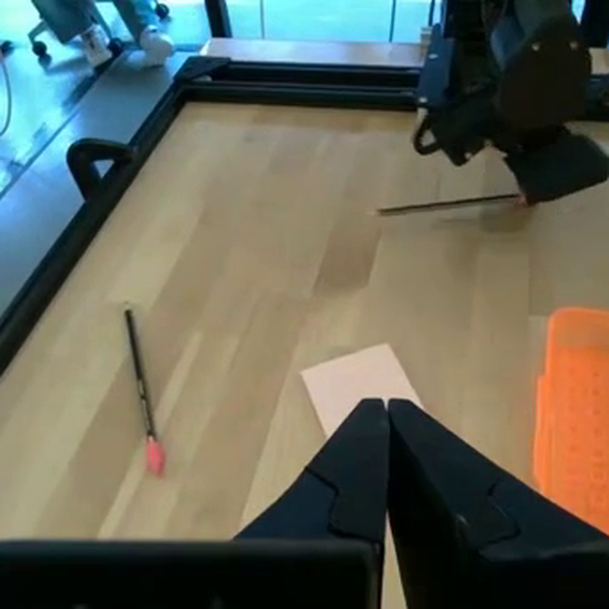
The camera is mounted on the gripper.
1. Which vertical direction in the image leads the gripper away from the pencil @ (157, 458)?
up
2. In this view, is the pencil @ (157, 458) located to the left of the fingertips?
yes
